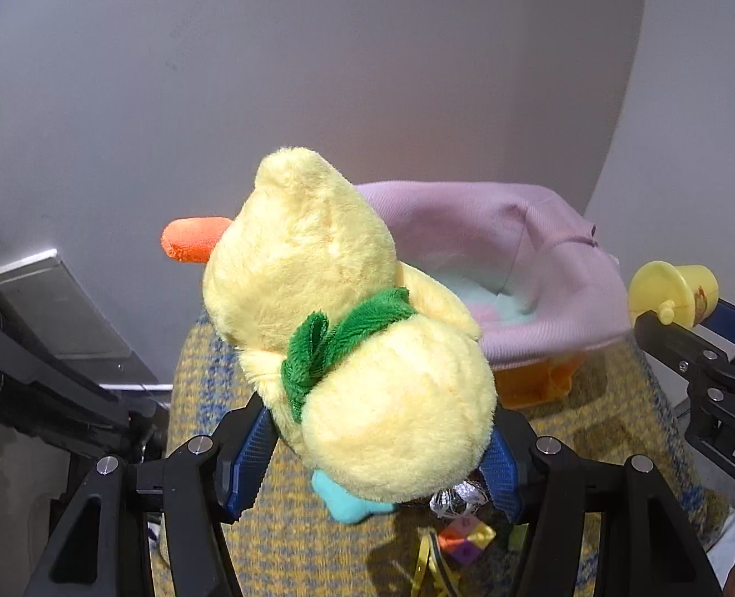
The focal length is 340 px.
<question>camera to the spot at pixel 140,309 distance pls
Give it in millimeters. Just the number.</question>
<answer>550</answer>
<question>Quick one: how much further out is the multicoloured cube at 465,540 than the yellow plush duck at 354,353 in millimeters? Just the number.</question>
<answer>143</answer>
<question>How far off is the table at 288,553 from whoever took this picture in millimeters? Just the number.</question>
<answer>236</answer>
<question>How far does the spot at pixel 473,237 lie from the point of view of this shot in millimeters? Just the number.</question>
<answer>340</answer>
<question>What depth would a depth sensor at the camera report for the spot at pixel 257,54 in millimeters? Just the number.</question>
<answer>276</answer>
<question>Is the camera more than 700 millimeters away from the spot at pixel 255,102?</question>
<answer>Nope</answer>
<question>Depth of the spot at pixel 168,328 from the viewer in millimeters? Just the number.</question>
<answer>598</answer>
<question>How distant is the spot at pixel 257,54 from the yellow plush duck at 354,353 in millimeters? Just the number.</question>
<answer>346</answer>
